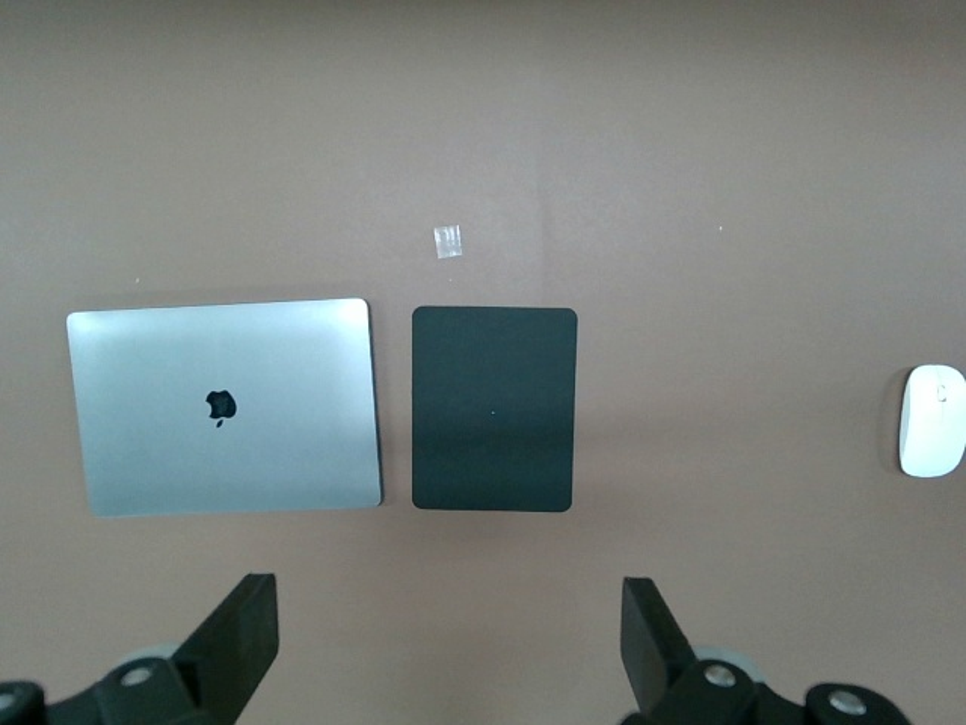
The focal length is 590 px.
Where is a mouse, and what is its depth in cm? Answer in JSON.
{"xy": [932, 420], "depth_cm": 57.5}
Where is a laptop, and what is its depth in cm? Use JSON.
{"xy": [224, 407], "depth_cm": 58.6}
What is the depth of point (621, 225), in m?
0.569
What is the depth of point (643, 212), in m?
0.567
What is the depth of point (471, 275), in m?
0.577
